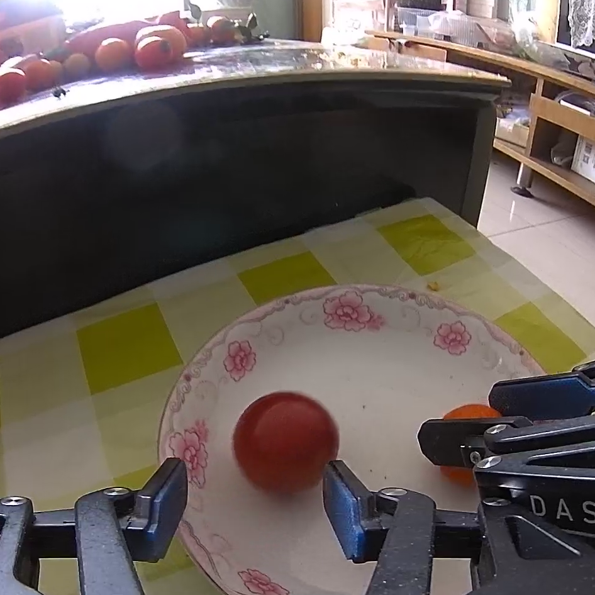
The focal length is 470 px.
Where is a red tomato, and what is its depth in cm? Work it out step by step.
Pixel: (286, 442)
Opposite edges: (254, 487), (313, 399)
Span in pixels = √((313 - 254)² + (487 - 399)²) = 106 px
Real span ≈ 4.1 cm
Depth = focal length · real span / span in pixels = 470 · 4.1 / 106 = 18.2 cm
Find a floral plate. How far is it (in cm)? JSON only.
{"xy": [385, 340], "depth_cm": 24.7}
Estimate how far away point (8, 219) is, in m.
0.236
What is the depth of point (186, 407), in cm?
20.5
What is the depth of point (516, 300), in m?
0.281
